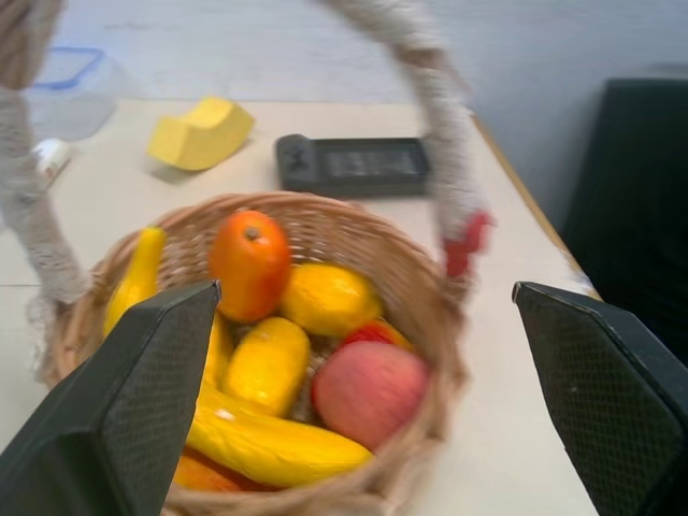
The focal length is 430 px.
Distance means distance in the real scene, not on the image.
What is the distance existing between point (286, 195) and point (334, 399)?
5.71 inches

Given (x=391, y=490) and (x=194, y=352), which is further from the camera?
(x=391, y=490)

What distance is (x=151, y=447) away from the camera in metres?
0.065

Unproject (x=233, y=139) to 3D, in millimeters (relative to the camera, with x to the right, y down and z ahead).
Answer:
(-123, -142, 513)

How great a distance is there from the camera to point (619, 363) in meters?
0.065

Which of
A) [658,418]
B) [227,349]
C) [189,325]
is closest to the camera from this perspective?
[658,418]

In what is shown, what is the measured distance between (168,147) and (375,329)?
0.321m

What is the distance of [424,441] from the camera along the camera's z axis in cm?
18.5

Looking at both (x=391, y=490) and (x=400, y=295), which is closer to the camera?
(x=391, y=490)

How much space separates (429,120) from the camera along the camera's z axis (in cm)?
17.3

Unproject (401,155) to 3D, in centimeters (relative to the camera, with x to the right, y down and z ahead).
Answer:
(7.5, -11.6, 48.6)

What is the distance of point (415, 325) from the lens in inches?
10.26

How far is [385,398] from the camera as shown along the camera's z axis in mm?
206

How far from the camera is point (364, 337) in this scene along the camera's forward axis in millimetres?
258

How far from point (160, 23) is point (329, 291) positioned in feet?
1.677

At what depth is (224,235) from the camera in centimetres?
25.9

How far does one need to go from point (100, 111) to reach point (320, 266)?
473 mm

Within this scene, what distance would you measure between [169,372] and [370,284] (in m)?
0.222

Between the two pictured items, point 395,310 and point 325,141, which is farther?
point 325,141

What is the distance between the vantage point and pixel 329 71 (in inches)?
24.31

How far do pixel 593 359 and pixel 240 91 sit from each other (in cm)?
65.4

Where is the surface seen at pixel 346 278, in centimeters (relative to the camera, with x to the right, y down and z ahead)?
(0.7, 1.5, 28.2)

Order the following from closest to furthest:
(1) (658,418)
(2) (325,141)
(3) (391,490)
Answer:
(1) (658,418), (3) (391,490), (2) (325,141)
